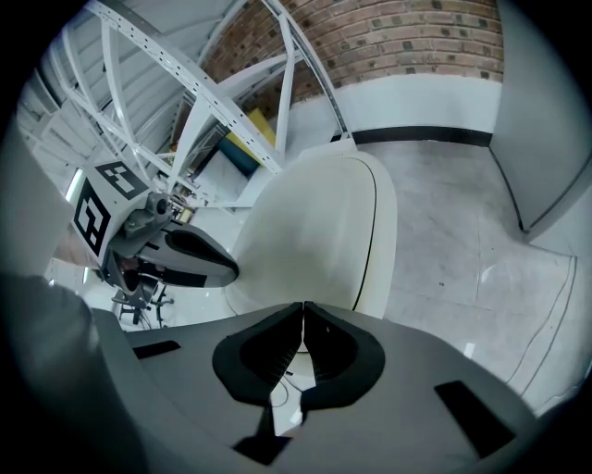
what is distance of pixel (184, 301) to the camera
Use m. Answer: Approximately 1.039 m
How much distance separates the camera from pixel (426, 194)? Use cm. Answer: Approximately 45.6 cm
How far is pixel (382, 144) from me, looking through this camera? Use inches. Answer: Approximately 26.8 in
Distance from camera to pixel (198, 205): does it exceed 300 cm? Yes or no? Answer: No
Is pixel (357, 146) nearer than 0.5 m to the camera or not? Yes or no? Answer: No
